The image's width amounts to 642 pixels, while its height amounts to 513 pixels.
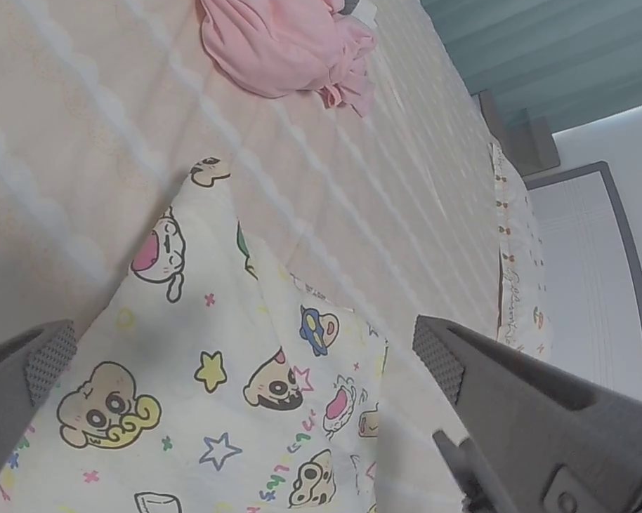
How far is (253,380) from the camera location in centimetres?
22.6

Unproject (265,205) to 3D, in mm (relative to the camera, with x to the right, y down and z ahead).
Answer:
(-47, -42, 309)

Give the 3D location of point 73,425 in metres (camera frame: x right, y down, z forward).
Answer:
(-0.104, 0.084, 0.140)

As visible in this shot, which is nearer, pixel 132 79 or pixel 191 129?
pixel 132 79

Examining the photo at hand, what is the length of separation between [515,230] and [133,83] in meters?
1.176

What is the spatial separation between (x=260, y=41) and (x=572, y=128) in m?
1.996

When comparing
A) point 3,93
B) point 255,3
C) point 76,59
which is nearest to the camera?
point 3,93

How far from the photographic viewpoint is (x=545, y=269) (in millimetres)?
1374

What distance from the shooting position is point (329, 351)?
318mm

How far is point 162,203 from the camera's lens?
225mm

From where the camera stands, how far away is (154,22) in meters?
0.220

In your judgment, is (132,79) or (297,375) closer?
(132,79)

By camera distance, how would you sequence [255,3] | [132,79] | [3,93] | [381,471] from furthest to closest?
[381,471] > [255,3] > [132,79] > [3,93]

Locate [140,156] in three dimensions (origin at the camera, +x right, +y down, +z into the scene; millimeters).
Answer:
(-117, -62, 212)

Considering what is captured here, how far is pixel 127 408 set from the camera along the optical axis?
0.522ft

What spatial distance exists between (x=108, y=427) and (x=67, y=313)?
0.064m

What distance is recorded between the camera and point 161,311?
18.0cm

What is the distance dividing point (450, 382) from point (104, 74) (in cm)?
24.7

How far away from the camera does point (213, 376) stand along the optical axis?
0.653 feet

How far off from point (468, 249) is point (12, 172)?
828 millimetres

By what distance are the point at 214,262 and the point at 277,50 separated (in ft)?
0.592

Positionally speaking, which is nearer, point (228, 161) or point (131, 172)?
point (131, 172)

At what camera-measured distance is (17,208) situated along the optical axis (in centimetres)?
14.8
